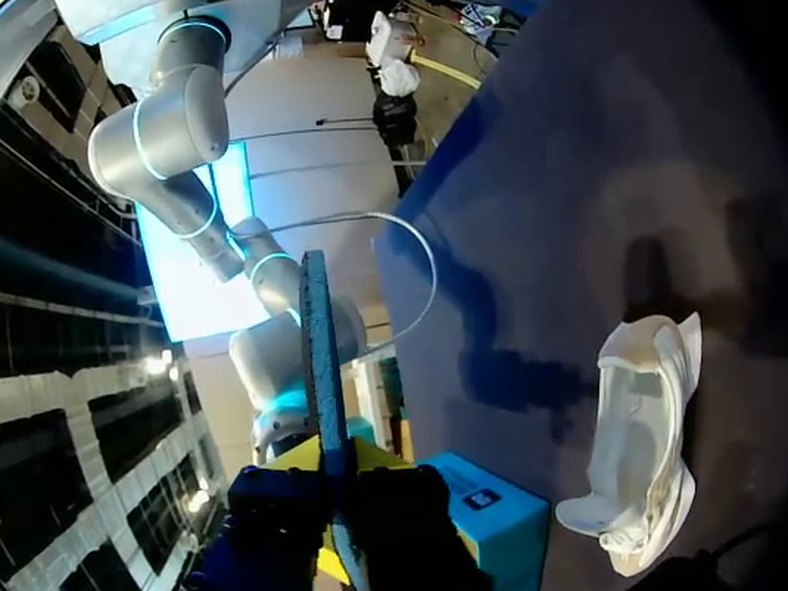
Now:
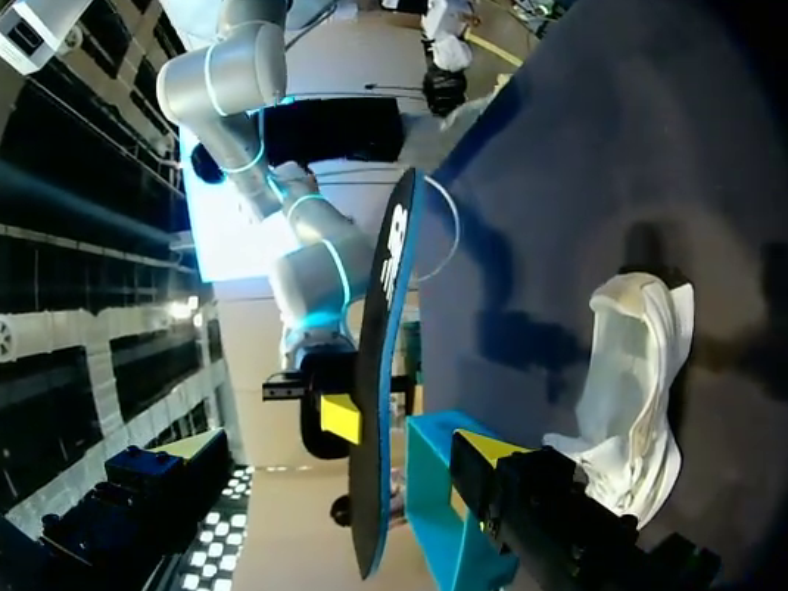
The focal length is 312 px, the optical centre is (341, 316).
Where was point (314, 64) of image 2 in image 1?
[264, 103]
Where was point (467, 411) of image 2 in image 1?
[462, 454]
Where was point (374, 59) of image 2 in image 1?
[323, 92]
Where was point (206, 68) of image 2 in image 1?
[135, 128]
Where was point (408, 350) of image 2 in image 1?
[388, 386]
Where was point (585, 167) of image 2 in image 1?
[569, 189]
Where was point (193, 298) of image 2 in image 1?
[167, 352]
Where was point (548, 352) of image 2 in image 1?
[547, 393]
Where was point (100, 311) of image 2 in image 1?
[76, 372]
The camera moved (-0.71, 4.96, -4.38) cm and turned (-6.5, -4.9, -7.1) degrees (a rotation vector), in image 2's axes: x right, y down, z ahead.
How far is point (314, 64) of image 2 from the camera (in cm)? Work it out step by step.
In image 1: (264, 103)
Lens distortion: too large to triangulate
Depth by eye: about 187.9 cm
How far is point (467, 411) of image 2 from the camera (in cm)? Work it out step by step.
In image 1: (462, 454)
Lens distortion: too large to triangulate
Depth by eye: about 68.2 cm
